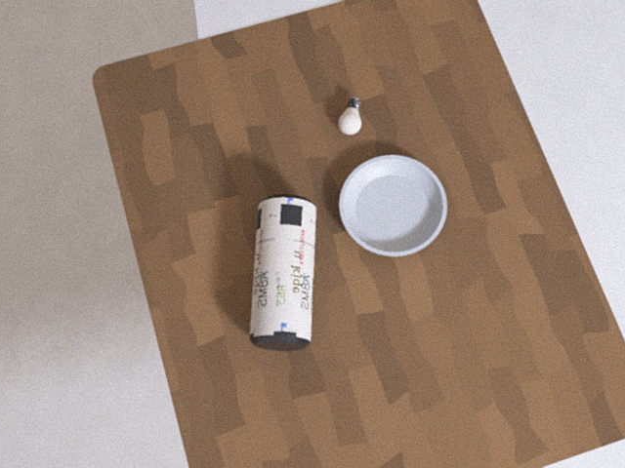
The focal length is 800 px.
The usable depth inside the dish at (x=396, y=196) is 0.5in.
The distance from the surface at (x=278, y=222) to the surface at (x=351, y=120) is 5.3in.
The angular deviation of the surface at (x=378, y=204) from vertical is 90 degrees.
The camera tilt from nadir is 18 degrees.
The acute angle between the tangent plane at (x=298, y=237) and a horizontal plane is 30 degrees.
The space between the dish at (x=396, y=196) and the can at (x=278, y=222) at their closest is 0.9in.
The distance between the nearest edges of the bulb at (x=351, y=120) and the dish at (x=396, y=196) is 1.4in.
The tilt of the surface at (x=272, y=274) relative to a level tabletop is 16 degrees.
